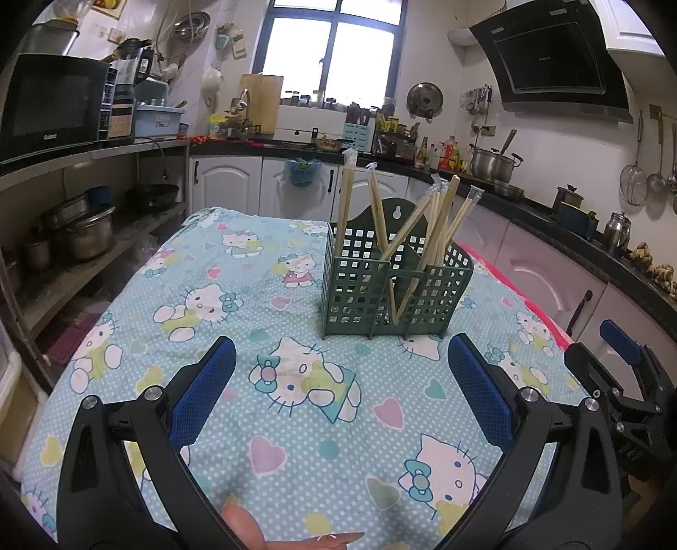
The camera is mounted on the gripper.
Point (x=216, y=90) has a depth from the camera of 134 cm.
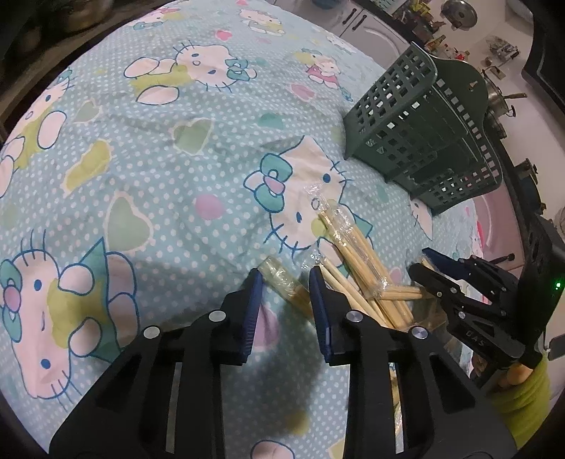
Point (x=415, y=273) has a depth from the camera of 17 cm.
